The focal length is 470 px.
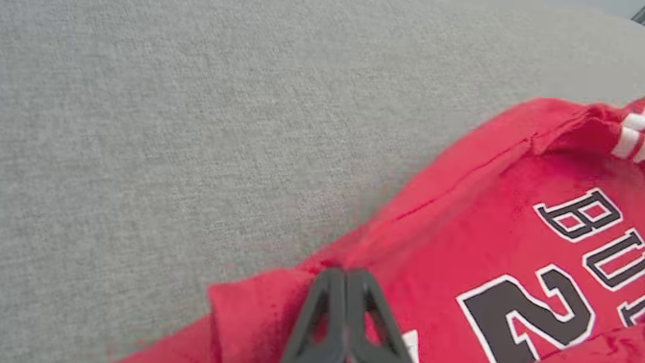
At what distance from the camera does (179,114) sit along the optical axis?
0.718 ft

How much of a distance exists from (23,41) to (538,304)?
265 mm

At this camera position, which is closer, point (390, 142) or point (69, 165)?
point (69, 165)

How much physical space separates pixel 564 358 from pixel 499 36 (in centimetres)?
26.4

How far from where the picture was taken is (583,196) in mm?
281

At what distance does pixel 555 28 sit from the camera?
44.1 centimetres

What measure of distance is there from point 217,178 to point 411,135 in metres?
0.115

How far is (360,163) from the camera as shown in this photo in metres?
0.239

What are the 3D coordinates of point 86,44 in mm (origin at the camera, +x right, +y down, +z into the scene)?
(-105, -61, 227)

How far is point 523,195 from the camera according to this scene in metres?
0.263

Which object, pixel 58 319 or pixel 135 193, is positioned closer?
pixel 58 319

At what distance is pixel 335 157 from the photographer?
9.27 inches

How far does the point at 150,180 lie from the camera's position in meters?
0.194

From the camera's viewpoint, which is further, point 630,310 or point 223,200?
point 630,310

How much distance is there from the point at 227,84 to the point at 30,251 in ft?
0.385

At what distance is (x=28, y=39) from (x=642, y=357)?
1.083ft

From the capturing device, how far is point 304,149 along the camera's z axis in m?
0.231

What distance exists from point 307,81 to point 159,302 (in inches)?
5.72

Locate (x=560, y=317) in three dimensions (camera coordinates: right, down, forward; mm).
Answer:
(121, 68, 223)

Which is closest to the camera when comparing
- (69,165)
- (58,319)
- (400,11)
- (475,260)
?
(58,319)

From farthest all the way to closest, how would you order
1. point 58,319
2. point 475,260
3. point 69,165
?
point 475,260 → point 69,165 → point 58,319

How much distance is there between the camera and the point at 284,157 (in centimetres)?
22.4

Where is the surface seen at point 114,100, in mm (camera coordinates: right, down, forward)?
(-88, -34, 212)
